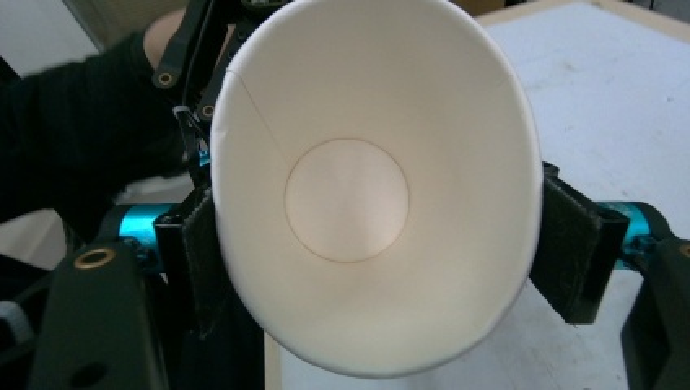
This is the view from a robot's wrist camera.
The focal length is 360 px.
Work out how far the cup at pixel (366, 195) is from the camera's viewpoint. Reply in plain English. 13 centimetres, roughly.
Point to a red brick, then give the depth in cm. I don't see any red brick in this image.
